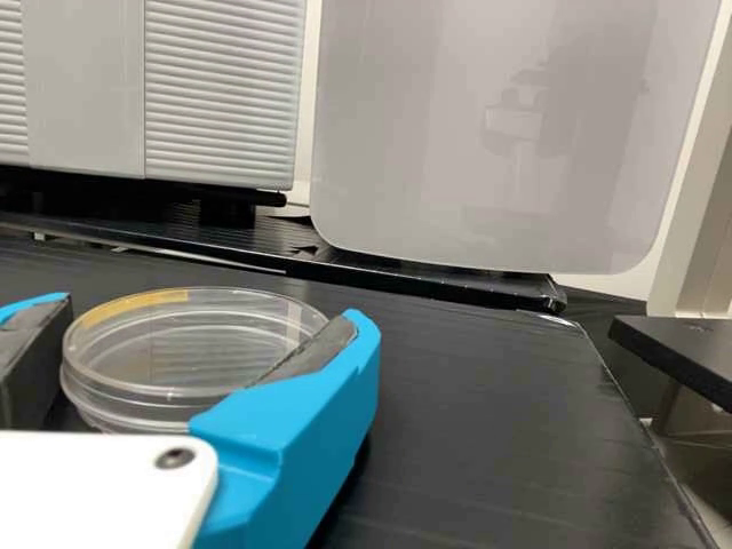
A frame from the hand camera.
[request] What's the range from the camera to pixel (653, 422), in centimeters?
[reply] 24.3 cm
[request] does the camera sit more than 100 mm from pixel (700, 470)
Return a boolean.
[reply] true
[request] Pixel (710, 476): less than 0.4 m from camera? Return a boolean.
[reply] true
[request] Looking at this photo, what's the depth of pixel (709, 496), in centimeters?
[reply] 21.7 cm
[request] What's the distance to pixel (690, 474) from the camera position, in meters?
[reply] 0.226 m
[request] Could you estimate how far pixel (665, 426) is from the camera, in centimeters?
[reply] 23.9 cm
